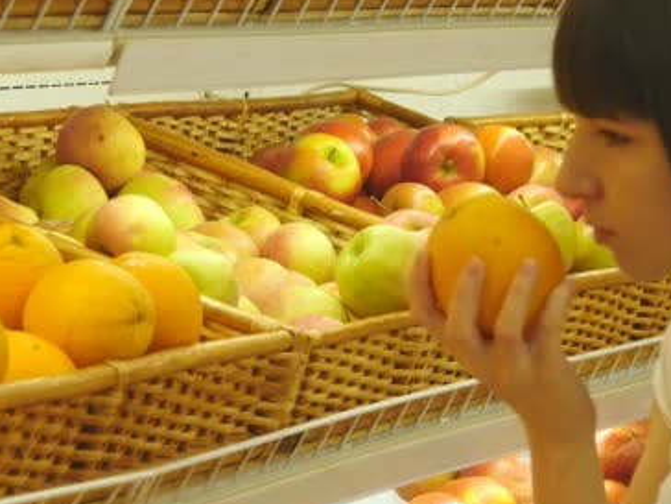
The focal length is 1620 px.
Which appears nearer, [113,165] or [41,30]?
[41,30]

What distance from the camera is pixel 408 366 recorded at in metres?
1.80

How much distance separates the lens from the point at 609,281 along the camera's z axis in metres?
2.06

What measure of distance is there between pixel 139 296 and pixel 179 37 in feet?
0.77

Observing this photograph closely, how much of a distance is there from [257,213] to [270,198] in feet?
0.25

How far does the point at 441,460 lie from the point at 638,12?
2.39 feet

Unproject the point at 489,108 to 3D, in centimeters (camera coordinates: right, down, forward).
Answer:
(32, -30, 333)

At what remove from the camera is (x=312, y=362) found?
1.63 m

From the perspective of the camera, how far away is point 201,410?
4.93 feet

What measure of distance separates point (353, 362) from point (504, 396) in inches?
15.7

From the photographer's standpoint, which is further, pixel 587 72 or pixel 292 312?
pixel 292 312

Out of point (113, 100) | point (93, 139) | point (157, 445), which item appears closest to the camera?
point (157, 445)

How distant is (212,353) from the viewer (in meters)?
1.47

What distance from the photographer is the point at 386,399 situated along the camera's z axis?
5.77 feet

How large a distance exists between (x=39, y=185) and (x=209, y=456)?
27.7 inches

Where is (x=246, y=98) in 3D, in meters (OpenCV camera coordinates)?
(-0.14, -0.24, 2.52)

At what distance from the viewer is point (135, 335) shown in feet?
4.61

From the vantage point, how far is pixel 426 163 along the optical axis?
241 cm

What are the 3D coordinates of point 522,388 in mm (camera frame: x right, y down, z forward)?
(150, 109, 1301)

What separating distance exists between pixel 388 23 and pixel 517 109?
167 centimetres

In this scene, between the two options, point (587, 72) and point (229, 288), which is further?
point (229, 288)

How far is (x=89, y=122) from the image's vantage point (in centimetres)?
212

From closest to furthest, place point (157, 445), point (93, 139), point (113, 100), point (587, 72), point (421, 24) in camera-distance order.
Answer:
point (587, 72)
point (157, 445)
point (421, 24)
point (93, 139)
point (113, 100)
